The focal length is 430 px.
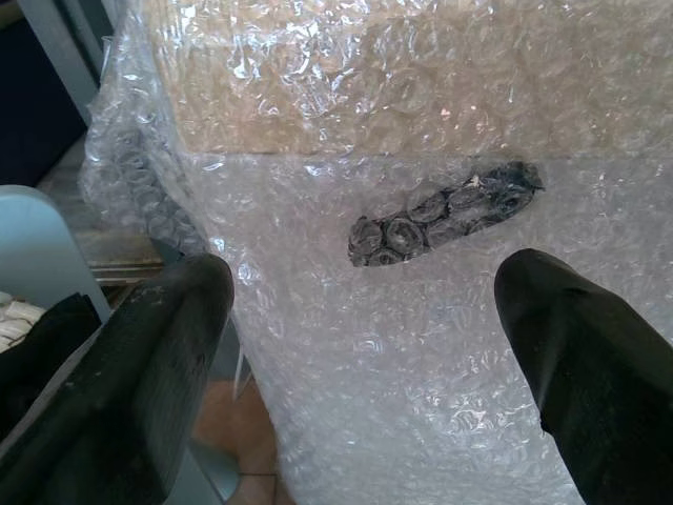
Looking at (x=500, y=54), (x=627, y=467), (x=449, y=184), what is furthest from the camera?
(x=449, y=184)

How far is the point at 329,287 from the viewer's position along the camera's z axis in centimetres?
15.5

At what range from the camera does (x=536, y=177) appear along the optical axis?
0.121m

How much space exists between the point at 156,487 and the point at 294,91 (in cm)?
9.7

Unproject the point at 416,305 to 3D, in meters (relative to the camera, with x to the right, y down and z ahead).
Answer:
(0.028, 0.020, 0.157)

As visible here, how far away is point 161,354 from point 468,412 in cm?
15.0

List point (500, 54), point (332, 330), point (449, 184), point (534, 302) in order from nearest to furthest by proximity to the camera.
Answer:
point (534, 302) < point (500, 54) < point (449, 184) < point (332, 330)

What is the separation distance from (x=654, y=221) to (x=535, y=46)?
6.7 cm

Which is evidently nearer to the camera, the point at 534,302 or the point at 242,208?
the point at 534,302

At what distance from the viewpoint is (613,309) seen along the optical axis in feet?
0.230

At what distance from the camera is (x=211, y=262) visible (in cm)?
9.5

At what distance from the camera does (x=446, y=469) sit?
0.643ft

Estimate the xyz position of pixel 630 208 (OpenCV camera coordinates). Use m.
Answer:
(0.086, -0.012, 0.126)

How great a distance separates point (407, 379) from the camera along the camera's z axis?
0.175 meters

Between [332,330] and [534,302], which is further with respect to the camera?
[332,330]

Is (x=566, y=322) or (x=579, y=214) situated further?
(x=579, y=214)

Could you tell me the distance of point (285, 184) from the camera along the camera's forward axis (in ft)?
0.444

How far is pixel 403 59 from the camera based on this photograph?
10.8cm

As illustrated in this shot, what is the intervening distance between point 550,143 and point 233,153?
9.2 centimetres

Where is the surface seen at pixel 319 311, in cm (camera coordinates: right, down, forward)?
(-0.8, 2.3, 16.2)

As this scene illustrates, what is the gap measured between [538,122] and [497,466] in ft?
0.492

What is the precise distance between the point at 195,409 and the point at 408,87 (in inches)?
3.56

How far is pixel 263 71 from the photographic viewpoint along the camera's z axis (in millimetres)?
116
